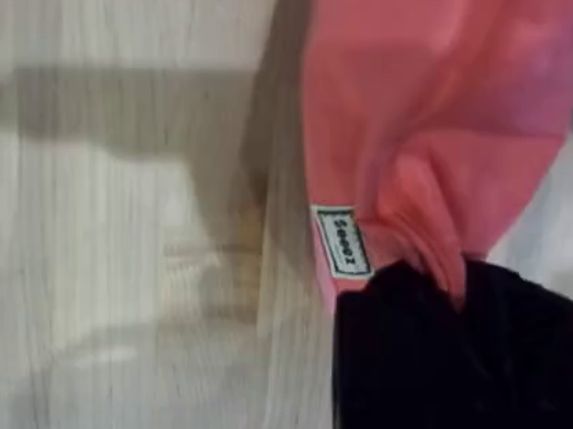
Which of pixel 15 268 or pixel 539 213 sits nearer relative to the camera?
pixel 15 268

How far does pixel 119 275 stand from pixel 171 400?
67 mm

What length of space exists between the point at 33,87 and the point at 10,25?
0.081 feet

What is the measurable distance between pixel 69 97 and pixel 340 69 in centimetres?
11.4

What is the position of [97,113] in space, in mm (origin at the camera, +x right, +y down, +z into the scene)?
(-80, -43, 223)

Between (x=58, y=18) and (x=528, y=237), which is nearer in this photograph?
(x=58, y=18)

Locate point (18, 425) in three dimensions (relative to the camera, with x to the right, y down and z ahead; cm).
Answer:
(-12.0, 9.6, 23.3)

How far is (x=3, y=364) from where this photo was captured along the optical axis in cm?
22.8

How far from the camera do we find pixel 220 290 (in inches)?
9.58

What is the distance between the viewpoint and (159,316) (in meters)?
0.239

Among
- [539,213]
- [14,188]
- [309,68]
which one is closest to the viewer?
[309,68]

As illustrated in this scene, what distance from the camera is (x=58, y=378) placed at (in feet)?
0.767

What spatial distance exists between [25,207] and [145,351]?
8.2 centimetres

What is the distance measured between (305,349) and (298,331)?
11 mm

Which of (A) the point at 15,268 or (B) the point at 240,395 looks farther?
(B) the point at 240,395

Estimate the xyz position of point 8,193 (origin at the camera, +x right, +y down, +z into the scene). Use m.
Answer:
(-0.116, -0.008, 0.220)

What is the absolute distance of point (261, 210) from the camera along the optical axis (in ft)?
0.795

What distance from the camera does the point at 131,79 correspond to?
0.224 metres

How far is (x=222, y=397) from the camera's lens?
0.250 meters

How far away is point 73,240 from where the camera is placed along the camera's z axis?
8.97 inches

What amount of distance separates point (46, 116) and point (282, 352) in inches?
5.97

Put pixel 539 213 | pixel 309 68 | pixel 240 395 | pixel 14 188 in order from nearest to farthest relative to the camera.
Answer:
1. pixel 309 68
2. pixel 14 188
3. pixel 240 395
4. pixel 539 213

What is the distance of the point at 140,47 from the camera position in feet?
0.731
